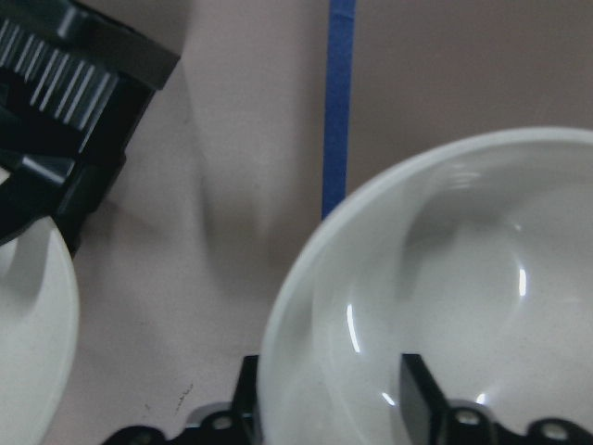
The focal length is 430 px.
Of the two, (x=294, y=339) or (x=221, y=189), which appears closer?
(x=294, y=339)

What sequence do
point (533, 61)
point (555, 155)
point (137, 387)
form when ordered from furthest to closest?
1. point (137, 387)
2. point (533, 61)
3. point (555, 155)

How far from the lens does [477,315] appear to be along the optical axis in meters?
0.176

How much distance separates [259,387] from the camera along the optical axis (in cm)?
13.6

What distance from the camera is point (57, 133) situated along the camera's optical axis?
0.154 metres

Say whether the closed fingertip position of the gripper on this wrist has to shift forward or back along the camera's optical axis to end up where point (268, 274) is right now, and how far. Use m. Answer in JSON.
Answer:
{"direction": "forward", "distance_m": 0.032}

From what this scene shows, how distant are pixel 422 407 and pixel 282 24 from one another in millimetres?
143

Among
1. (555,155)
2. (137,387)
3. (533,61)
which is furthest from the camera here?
(137,387)

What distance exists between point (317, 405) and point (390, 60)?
135mm

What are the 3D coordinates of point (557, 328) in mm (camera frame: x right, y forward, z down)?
(105, 174, 42)

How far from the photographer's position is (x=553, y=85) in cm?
17.5

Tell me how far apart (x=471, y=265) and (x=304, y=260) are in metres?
0.067

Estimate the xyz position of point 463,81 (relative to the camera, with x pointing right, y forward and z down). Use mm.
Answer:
(67, 174, -58)

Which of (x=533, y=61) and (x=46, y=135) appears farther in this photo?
(x=533, y=61)

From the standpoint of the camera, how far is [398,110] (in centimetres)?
17.6

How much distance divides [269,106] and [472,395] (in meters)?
0.147

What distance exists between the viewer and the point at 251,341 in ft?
0.657

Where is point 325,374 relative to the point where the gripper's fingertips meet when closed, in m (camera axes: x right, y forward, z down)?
(-0.002, 0.003, -0.001)

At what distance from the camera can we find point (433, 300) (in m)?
0.175

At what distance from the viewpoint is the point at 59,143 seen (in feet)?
0.499

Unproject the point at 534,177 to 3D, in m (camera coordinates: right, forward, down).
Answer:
(0.077, 0.141, -0.015)

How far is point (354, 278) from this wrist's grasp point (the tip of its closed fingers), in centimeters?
3.9

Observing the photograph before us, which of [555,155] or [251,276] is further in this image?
[251,276]

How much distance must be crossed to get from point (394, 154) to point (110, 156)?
11.4 centimetres

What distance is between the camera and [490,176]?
5.82 inches

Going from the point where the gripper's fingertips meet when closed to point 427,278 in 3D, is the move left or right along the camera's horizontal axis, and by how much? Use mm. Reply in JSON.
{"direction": "right", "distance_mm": 39}

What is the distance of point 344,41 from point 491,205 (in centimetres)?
8.5
